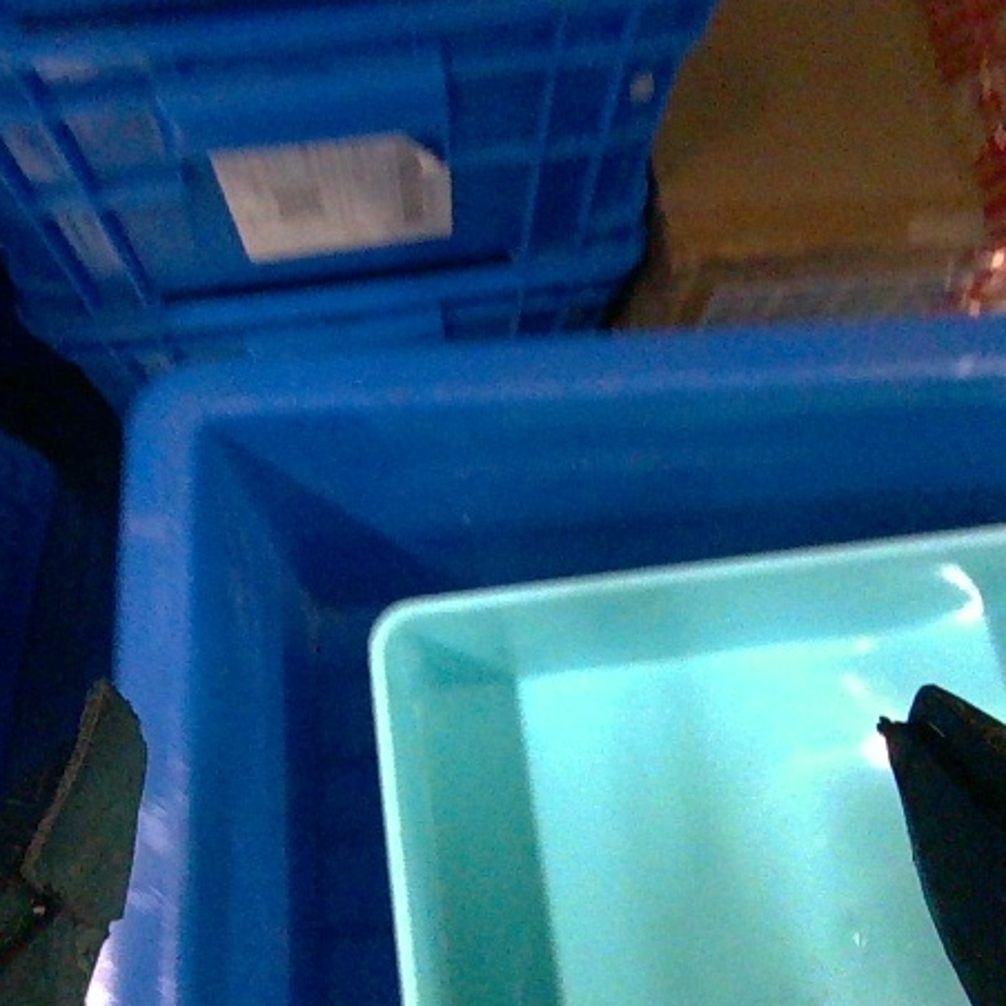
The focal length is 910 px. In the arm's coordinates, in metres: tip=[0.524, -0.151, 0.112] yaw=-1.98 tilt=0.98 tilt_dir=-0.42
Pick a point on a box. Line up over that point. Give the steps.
Box: pixel (648, 833)
Going straight down, the gripper lands at: (477, 892)
Error right in the image ≈ 0.066 m
Error up in the image ≈ 0.019 m
Image right, in the arm's axes = (cos(yaw), sin(yaw)) = (cos(-1.98), sin(-1.98)) = (-0.398, -0.917)
Image up, in the arm's axes = (-sin(yaw), cos(yaw)) = (0.917, -0.398)
Move = error right × image right + error up × image up = 0.066 × (-0.398, -0.917) + 0.019 × (0.917, -0.398) = (-0.009, -0.068) m
Target = tip + move = (0.524, -0.151) + (-0.009, -0.068) = (0.515, -0.219) m
Length of the move = √((-0.009)² + (-0.068)²) = 0.069 m
Lined up already (within 0.02 m)? 0.069 ≥ 0.02, so no
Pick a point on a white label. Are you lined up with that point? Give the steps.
White label: pixel (350, 194)
Going straight down, the gripper lands at: (477, 892)
Error right in the image ≈ -0.044 m
Error up in the image ≈ 0.276 m
Image right, in the arm's axes = (cos(yaw), sin(yaw)) = (cos(-1.98), sin(-1.98)) = (-0.398, -0.917)
Image up, in the arm's axes = (-sin(yaw), cos(yaw)) = (0.917, -0.398)
Move = error right × image right + error up × image up = -0.044 × (-0.398, -0.917) + 0.276 × (0.917, -0.398) = (0.271, -0.070) m
Target = tip + move = (0.524, -0.151) + (0.271, -0.070) = (0.795, -0.221) m
Length of the move = √(0.271² + (-0.070)²) = 0.280 m
Lined up (within 0.02 m)? 0.280 ≥ 0.02, so no
